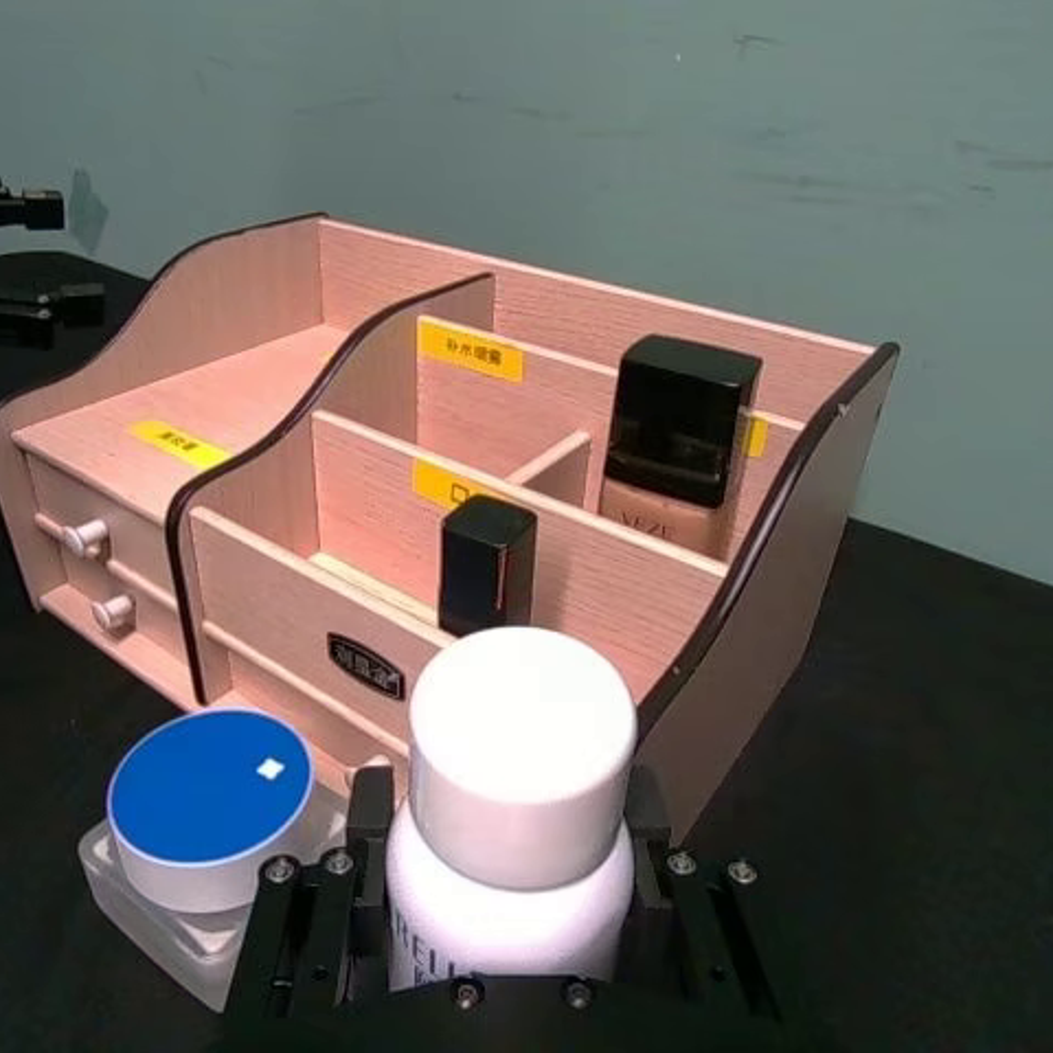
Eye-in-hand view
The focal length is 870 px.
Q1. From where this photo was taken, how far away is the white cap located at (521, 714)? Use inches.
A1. 4.9

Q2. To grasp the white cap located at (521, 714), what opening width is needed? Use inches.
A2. 1.2

